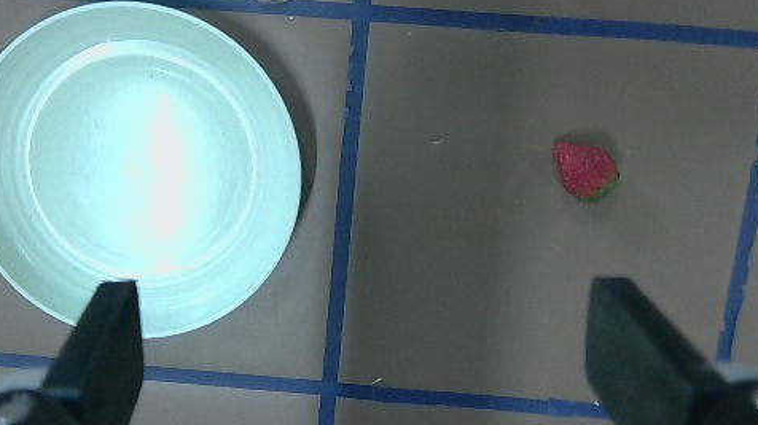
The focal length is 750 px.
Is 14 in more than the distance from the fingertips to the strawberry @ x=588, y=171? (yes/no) yes
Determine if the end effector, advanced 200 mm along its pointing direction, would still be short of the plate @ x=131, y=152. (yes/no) yes
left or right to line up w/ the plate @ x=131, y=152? Left!
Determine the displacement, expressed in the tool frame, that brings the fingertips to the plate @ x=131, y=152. Left: 4.8 in, then down: 1.6 in, then forward: 10.9 in
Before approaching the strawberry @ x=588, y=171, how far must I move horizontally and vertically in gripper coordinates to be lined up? Right: 5.4 in, then down: 1.7 in
